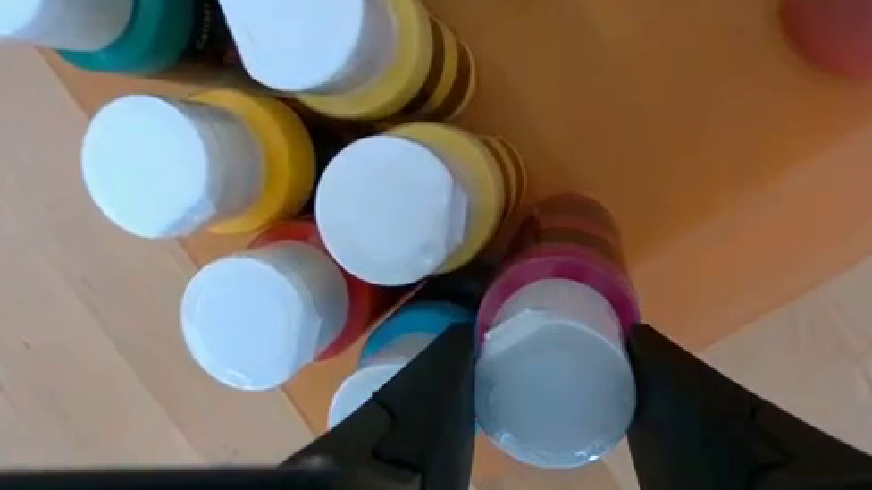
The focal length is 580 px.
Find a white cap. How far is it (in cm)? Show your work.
Position in the image: (263, 299)
Endpoints: (187, 339), (347, 295)
Span in pixels = √((347 − 187)² + (339 − 295)²) = 166 px
True span ≈ 3.1 cm
Depth = focal length × true span / span in pixels = 580 × 3.1 / 166 = 10.8 cm
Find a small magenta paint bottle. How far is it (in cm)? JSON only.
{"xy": [558, 315], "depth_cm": 9.1}
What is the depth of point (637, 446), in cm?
9.3
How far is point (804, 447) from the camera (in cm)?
6.2
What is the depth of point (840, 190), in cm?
18.7
